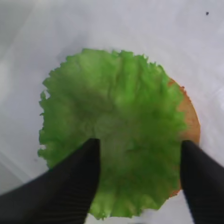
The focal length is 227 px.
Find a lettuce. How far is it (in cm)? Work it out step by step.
Location: (111, 139)
Opposite edges: (60, 64), (176, 194)
Apparent size = √((176 − 60)² + (194 − 64)²) = 174 px
True size ≈ 11.8 cm
Depth = focal length × true size ÷ apparent size = 227 × 11.8 ÷ 174 = 15.4 cm
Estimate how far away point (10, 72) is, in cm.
19.0
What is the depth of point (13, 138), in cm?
19.3
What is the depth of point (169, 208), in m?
0.170
